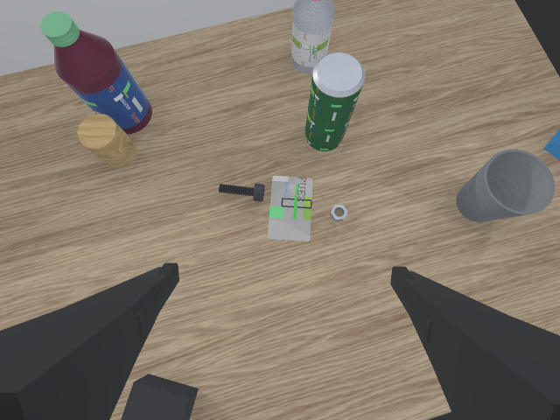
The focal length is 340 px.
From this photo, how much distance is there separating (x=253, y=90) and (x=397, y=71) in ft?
0.698

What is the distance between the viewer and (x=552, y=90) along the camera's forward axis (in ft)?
1.581

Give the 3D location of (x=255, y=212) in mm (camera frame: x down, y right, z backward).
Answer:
(3, -32, -438)

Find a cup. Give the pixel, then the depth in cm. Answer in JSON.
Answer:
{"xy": [509, 185], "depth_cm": 41.0}

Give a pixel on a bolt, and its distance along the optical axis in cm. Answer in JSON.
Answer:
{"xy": [245, 191], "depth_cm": 42.9}

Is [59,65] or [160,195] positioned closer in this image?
[59,65]

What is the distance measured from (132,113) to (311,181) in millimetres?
248

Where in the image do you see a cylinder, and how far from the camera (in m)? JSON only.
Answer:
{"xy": [107, 140], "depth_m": 0.398}

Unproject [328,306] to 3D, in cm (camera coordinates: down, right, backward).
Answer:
(11.7, 5.9, -40.7)

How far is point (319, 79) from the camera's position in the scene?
0.335 meters

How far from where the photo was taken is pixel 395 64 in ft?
1.625

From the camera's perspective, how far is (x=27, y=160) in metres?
0.459

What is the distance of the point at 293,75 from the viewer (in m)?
0.491

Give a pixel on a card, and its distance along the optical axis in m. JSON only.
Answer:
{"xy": [290, 208], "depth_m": 0.438}

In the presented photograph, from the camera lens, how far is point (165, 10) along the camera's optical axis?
2.408 feet

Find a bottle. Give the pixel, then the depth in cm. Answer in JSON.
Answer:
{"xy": [311, 32], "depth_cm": 41.7}

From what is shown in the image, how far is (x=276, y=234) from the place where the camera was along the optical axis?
0.429 meters

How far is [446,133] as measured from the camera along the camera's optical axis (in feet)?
1.527

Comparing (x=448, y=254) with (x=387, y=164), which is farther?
(x=387, y=164)

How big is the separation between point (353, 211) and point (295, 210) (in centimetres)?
7.5

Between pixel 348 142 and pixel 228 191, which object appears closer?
pixel 228 191

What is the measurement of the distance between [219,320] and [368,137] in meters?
0.310

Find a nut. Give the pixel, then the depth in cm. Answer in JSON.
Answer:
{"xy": [342, 209], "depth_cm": 43.0}
